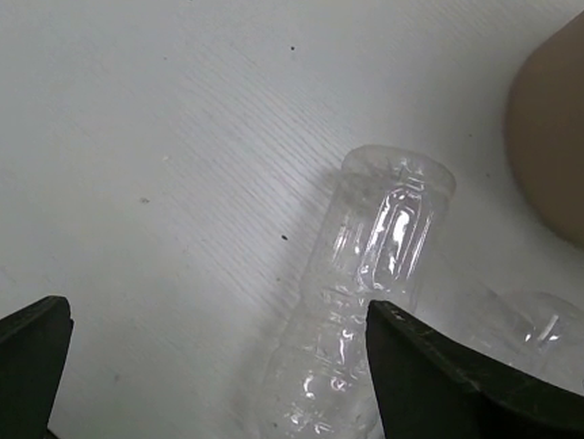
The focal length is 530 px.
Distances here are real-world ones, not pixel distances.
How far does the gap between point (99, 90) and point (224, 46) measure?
81mm

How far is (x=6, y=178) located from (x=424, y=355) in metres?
0.28

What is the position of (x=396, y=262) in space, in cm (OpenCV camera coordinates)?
(5.3, 2.2, 28.1)

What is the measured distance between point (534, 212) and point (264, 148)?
180 mm

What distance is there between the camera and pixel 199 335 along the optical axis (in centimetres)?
30.8

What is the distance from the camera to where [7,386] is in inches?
3.98

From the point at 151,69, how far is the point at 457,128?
0.648ft

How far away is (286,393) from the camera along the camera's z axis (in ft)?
0.96

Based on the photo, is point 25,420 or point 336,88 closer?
point 25,420

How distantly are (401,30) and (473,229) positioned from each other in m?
0.14

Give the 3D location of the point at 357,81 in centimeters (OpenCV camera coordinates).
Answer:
(4.0, -8.7, 34.8)

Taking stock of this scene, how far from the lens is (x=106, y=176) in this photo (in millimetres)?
309

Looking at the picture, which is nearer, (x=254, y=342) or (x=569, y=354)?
(x=254, y=342)

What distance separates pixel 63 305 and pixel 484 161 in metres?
0.29

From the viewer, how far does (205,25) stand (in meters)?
0.33

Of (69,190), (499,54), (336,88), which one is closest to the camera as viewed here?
(69,190)

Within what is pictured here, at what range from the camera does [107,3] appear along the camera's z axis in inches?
12.71

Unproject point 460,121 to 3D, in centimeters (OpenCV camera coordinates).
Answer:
(10.7, -6.3, 35.9)

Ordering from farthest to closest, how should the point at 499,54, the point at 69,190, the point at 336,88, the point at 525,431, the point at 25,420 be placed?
the point at 499,54
the point at 336,88
the point at 69,190
the point at 25,420
the point at 525,431

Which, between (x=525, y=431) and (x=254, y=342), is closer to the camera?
(x=525, y=431)

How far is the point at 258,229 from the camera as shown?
0.32 meters

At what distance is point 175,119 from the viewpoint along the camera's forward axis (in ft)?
1.06

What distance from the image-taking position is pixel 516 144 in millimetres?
348
